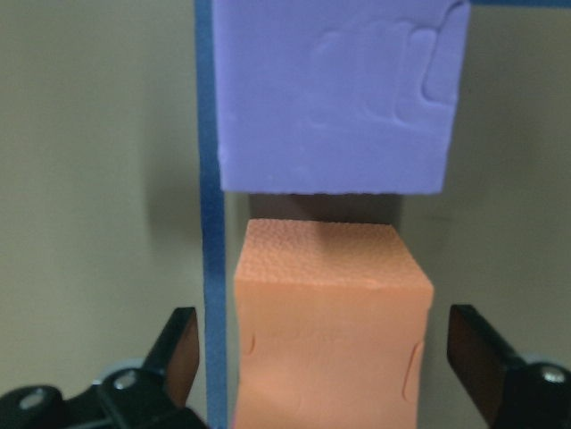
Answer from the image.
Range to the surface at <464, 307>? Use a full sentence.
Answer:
In this image, the depth of the surface at <464, 307> is roughly 0.138 metres.
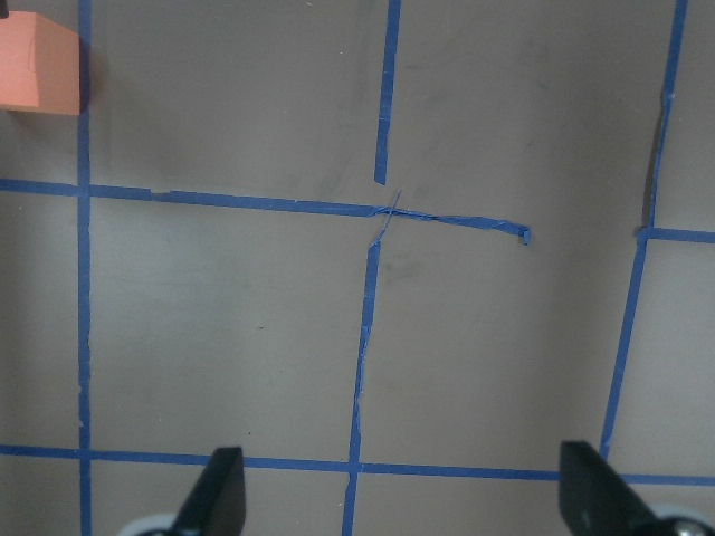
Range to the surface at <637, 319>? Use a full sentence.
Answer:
In this image, the depth of the surface at <637, 319> is roughly 0.470 metres.
